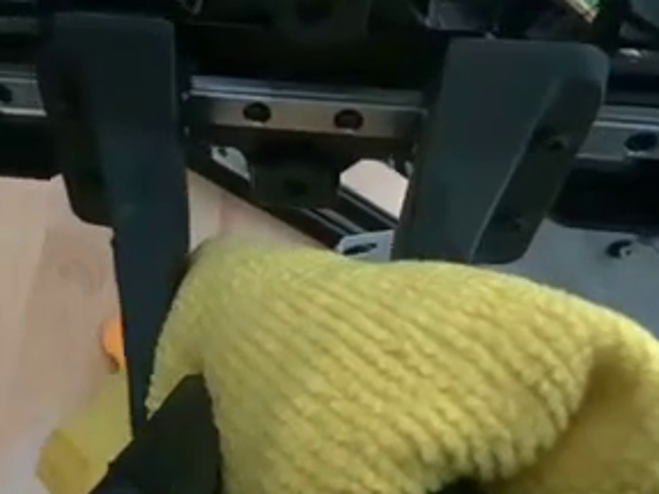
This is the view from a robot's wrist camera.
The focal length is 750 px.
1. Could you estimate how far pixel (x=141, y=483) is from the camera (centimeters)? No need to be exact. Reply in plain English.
From the viewpoint of this photo, pixel (x=141, y=483) is 7 centimeters away.
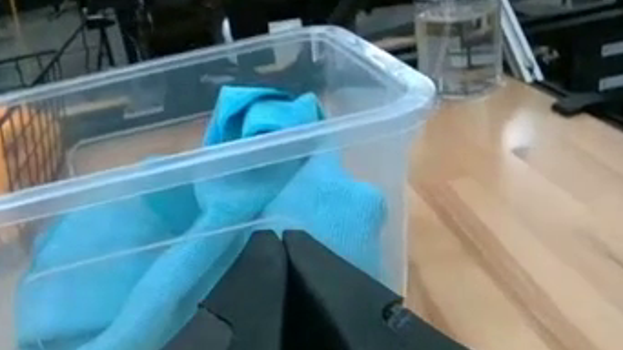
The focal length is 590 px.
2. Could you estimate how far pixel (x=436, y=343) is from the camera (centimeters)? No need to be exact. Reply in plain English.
From the viewpoint of this photo, pixel (x=436, y=343) is 7 centimeters away.
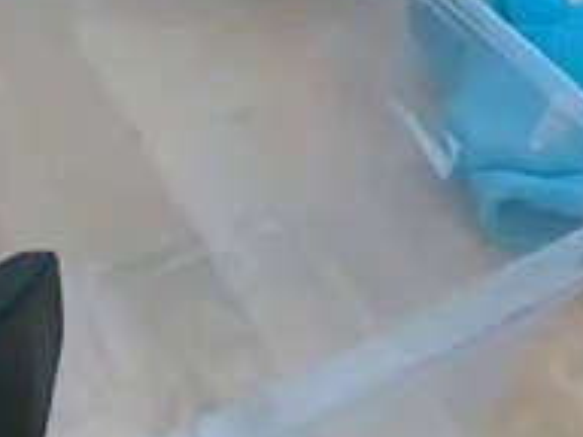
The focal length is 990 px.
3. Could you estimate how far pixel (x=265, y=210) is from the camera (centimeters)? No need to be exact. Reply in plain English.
From the viewpoint of this photo, pixel (x=265, y=210) is 44 centimeters away.
